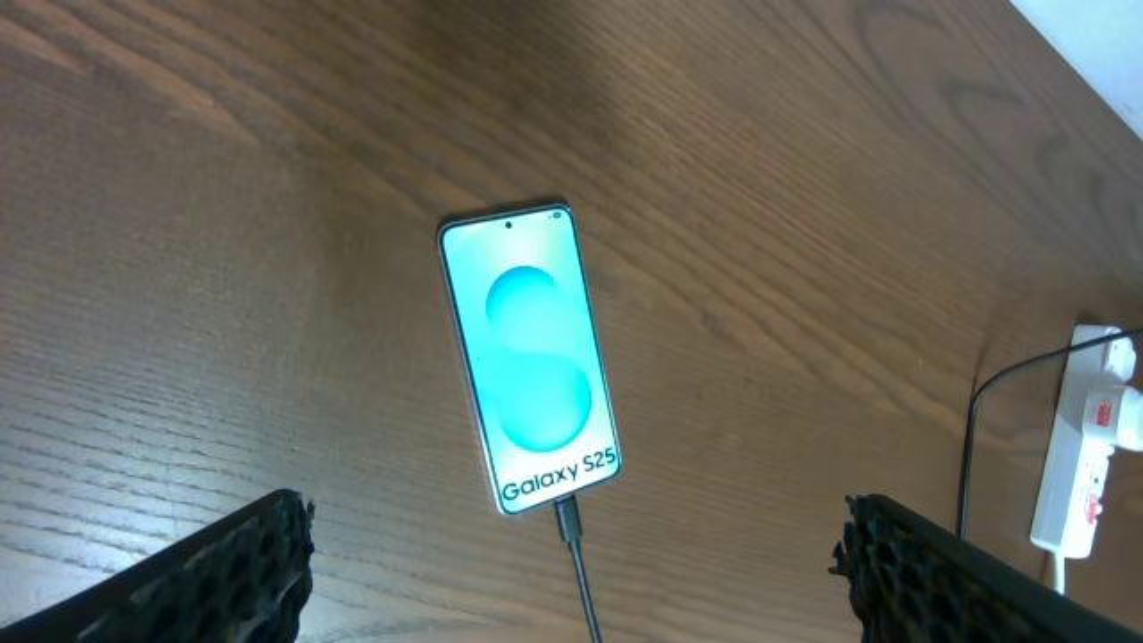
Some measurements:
### Does the phone measure wider than 3 centimetres across?
[A] No
[B] Yes
B

### Give an estimate of the overall length of the phone.
[A] 14 centimetres
[B] 26 centimetres
A

### When you look at this photo, can you tell me which of the two, the phone or the white adapter, is positioned farther away from the camera that took it?
[A] the white adapter
[B] the phone
A

